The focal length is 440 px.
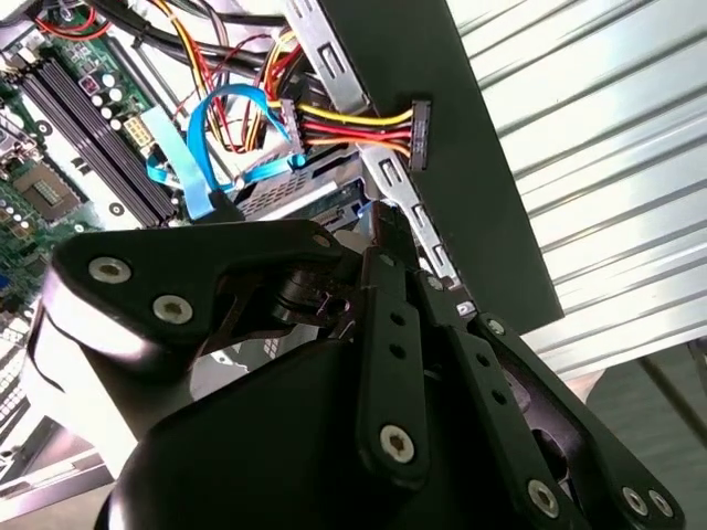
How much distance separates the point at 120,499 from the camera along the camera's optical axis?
5.1cm

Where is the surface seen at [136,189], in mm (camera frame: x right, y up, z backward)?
(-168, 57, -338)

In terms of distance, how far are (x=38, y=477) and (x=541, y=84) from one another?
44.6 cm

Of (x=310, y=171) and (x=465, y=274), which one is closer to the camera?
(x=465, y=274)

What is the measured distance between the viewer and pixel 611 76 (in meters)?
0.31

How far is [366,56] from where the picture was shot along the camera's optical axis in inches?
5.85

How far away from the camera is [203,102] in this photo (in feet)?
0.52

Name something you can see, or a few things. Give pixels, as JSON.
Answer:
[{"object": "blue ribbon cable", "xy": [196, 138]}, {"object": "power cable", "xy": [354, 124]}]

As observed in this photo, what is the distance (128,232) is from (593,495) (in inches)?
4.09

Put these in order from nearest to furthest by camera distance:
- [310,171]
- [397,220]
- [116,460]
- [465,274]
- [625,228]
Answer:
1. [116,460]
2. [397,220]
3. [465,274]
4. [310,171]
5. [625,228]

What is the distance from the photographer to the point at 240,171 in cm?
34.4

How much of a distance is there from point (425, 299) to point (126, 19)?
0.778 ft

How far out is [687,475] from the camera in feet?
5.17

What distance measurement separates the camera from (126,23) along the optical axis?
0.788 ft

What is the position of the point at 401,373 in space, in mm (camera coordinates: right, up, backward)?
(9, -20, -79)

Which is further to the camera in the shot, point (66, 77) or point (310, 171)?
point (66, 77)

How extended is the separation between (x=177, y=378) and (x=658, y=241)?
0.43m

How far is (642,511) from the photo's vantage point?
0.08 meters
